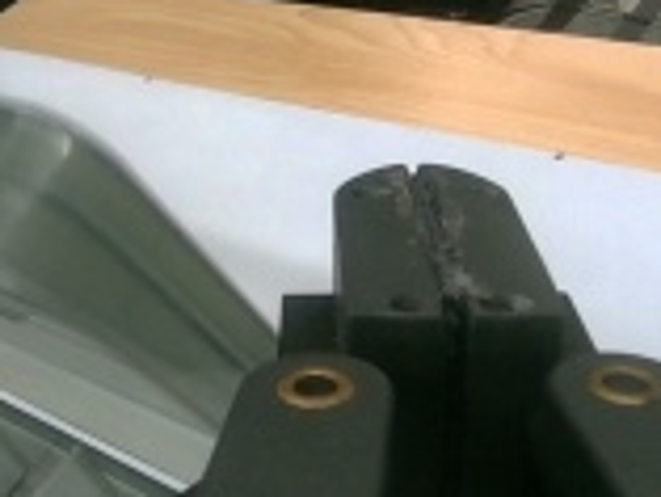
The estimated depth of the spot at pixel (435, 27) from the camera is 0.434 m.
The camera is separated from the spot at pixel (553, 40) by 0.405 m.
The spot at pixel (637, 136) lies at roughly 0.343 m from the camera.
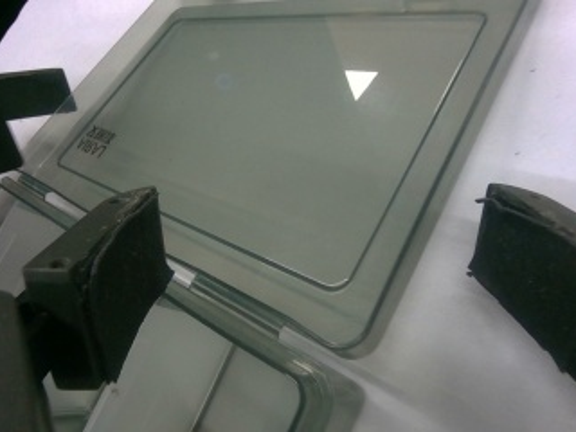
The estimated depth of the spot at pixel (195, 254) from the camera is 0.157 m.
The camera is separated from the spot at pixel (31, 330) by 0.064 m.
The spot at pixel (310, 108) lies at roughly 0.158 m from the camera.
